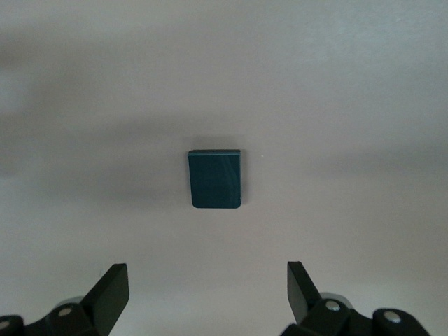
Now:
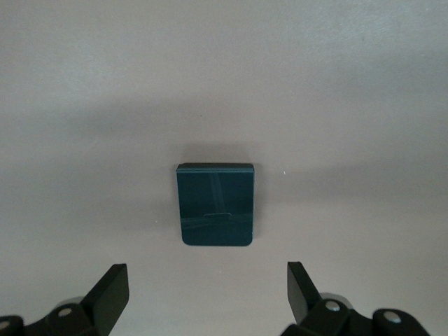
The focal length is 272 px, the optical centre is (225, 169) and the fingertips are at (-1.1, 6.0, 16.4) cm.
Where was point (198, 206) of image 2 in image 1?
[203, 180]
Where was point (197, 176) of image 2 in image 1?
[202, 159]
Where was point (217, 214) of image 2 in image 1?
[216, 185]
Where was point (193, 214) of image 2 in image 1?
[199, 185]
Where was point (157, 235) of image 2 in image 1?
[174, 202]
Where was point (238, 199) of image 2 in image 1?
[230, 174]
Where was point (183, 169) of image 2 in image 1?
[192, 154]
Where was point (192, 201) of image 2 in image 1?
[199, 176]
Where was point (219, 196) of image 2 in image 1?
[217, 172]
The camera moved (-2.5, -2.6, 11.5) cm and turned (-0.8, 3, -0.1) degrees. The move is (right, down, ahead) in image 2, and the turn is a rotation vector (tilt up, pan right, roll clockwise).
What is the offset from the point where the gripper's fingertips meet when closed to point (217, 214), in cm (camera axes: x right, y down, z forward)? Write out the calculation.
Same point in image 1: (216, 185)
Lens distortion: small
With the camera's turn undone = (216, 185) rotated by (0.8, -3, 0.1) degrees = (202, 181)
Shift in y = 181 - 214 = -33 px
Pixels from centre = 181 - 169 = 12 px
Depth = (focal length · move down - pixels from centre · move ahead) / shift = (272 · (-2.6) - 12 · 11.5) / (-33) = (-707.2 - 138) / (-33) = -845.2 / (-33) = 25.6 cm
Right of the camera = (x - centre x) · depth / focal length = (217 - 225) · 25.6 / 272 = -0.8 cm
Down from the camera = (y - centre y) · depth / focal length = (214 - 169) · 25.6 / 272 = 4.2 cm
Offset = (right, down, depth) - fingertips = (-0.8, 4.2, 25.6) - (-1.1, 6.0, 16.4) = (0.3, -1.8, 9.2) cm
Between the fingers? no
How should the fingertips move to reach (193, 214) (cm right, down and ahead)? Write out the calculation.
Same point in image 1: (199, 185)
Lens distortion: small
With the camera's turn undone = (199, 185) rotated by (0.8, -3, 0.1) degrees = (185, 181)
Shift in y = 181 - 214 = -33 px
Pixels from centre = 181 - 169 = 12 px
Depth = (focal length · move down - pixels from centre · move ahead) / shift = (272 · (-2.6) - 12 · 11.5) / (-33) = (-707.2 - 138) / (-33) = -845.2 / (-33) = 25.6 cm
Right of the camera = (x - centre x) · depth / focal length = (193 - 225) · 25.6 / 272 = -3.0 cm
Down from the camera = (y - centre y) · depth / focal length = (214 - 169) · 25.6 / 272 = 4.2 cm
Offset = (right, down, depth) - fingertips = (-3.0, 4.2, 25.6) - (-1.1, 6.0, 16.4) = (-1.9, -1.8, 9.2) cm
Between the fingers? no
